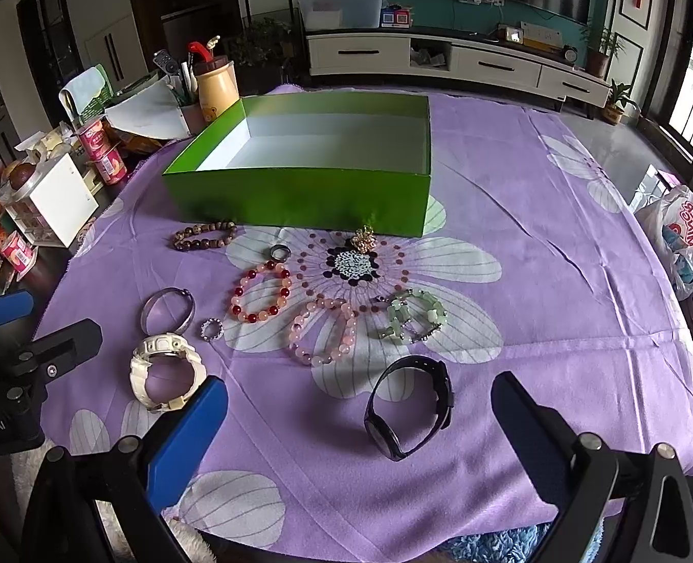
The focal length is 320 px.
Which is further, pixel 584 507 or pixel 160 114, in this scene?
pixel 160 114

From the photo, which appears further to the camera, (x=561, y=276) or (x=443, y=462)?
(x=561, y=276)

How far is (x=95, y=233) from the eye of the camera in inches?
13.75

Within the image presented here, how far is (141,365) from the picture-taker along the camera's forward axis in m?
0.208

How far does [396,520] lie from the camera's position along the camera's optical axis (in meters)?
0.153

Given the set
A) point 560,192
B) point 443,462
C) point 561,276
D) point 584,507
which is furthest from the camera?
point 560,192

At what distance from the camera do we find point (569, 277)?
0.840 ft

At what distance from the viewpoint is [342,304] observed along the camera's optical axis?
256 mm

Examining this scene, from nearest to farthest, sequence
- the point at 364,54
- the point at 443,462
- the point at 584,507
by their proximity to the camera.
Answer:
the point at 584,507
the point at 443,462
the point at 364,54

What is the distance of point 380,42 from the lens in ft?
4.637

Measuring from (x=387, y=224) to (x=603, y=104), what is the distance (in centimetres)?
236.0

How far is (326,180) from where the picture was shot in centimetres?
25.9

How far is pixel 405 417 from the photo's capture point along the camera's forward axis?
0.200m

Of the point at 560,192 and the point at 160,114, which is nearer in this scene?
the point at 560,192

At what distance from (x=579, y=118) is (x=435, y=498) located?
2442 mm

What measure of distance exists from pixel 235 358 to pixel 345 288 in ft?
0.358

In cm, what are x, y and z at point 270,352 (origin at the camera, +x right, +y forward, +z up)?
(-5.9, 23.6, -5.5)

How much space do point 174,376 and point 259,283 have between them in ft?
0.370

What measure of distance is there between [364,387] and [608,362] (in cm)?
21.7

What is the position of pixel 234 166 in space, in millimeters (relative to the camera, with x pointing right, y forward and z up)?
(-157, 398, 159)

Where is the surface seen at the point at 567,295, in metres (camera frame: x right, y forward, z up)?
(0.209, 0.244, -0.013)

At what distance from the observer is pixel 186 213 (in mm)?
324

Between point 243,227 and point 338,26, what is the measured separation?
176.5cm
